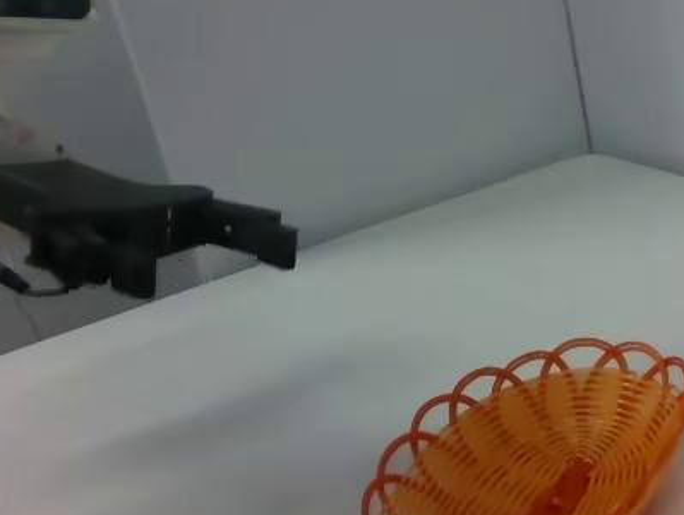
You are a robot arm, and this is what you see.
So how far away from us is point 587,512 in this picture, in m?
0.447 metres.
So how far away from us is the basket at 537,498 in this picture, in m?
0.476 metres.
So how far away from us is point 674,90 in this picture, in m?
0.849 metres.
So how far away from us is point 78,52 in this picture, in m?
1.143 metres.
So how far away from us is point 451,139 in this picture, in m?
0.968 metres.
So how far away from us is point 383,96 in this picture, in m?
0.939 metres.
